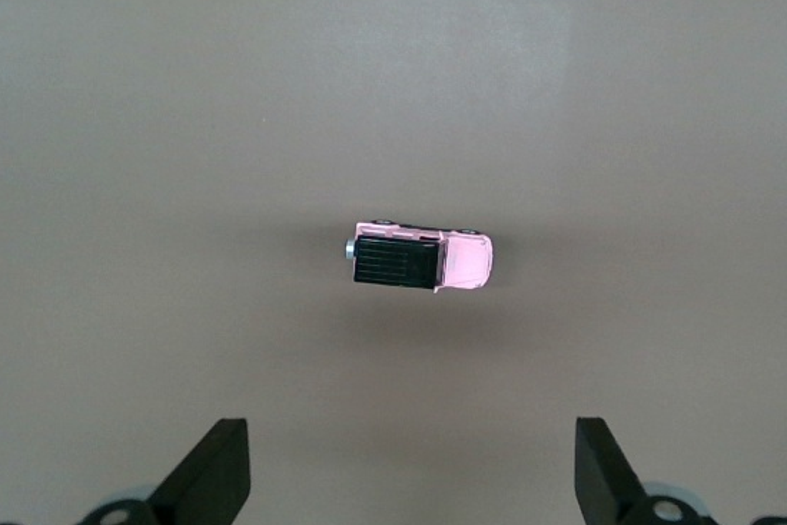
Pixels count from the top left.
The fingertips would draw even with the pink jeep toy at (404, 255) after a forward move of 31.8 centimeters.
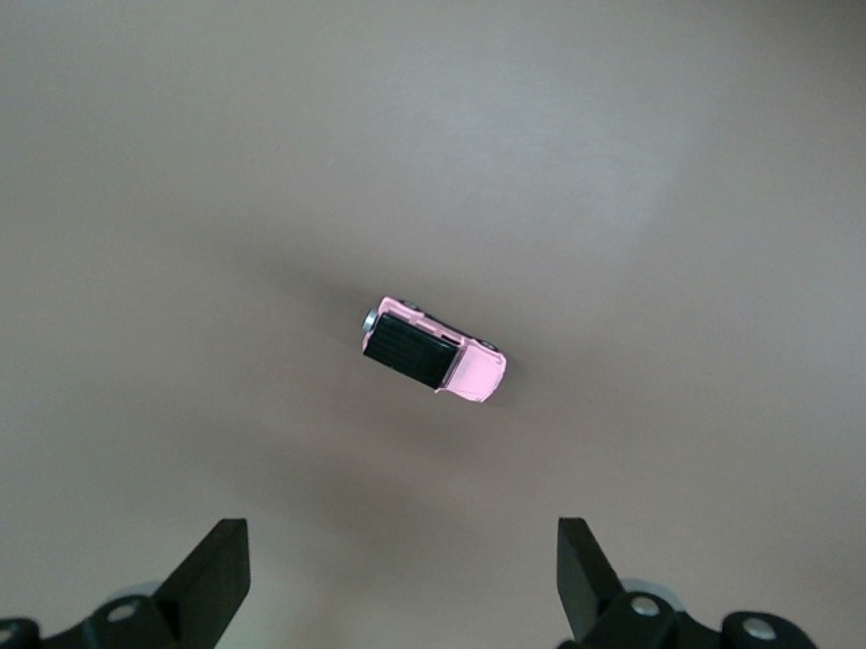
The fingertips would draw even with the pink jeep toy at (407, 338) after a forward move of 27.8 centimeters.
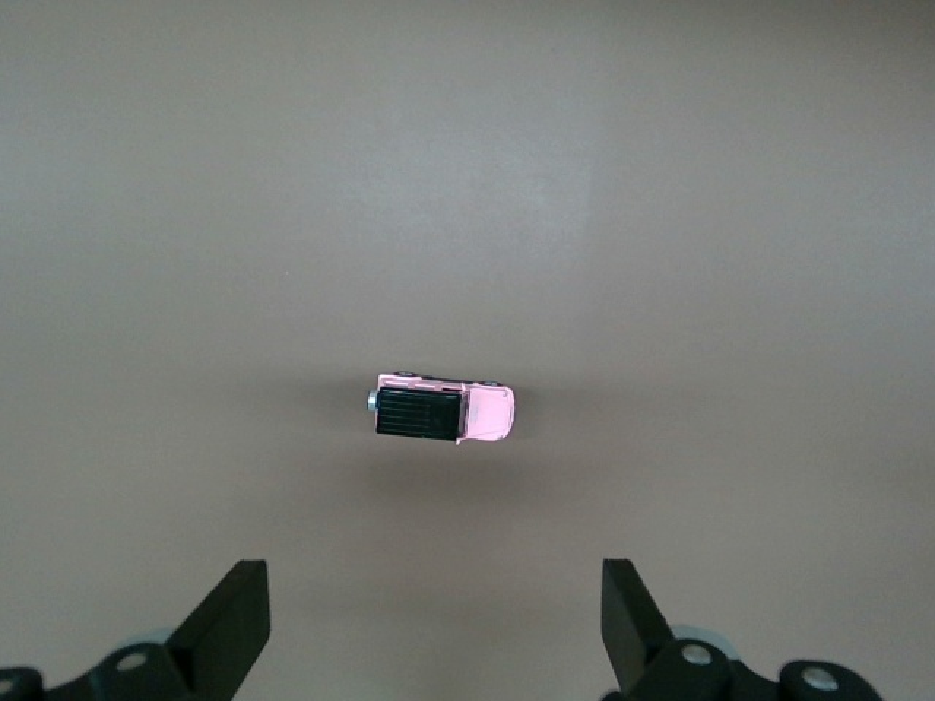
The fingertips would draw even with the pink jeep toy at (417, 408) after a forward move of 32.5 centimeters.
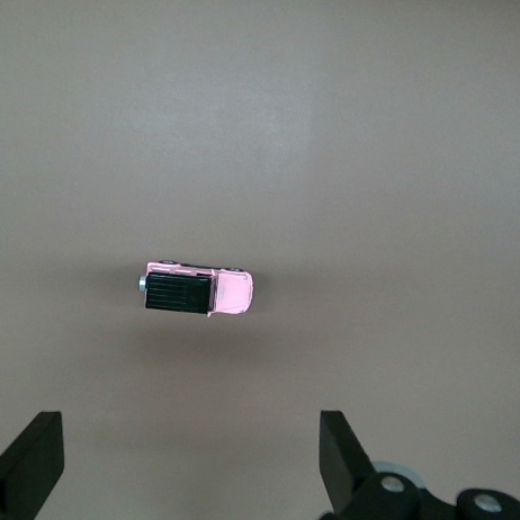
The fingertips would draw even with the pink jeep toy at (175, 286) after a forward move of 32.2 centimeters.
